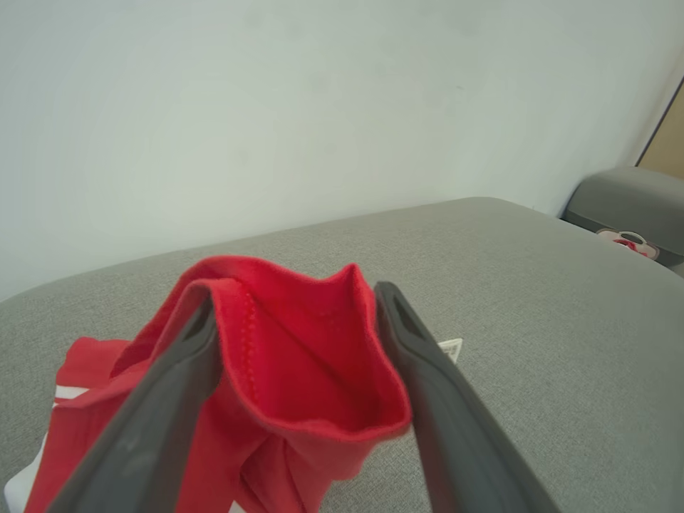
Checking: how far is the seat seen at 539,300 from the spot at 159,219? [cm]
49.8

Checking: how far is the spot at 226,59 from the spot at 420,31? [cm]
31.3

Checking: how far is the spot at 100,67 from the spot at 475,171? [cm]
74.2

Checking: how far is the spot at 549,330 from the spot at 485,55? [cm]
52.6

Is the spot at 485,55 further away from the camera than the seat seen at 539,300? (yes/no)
Yes

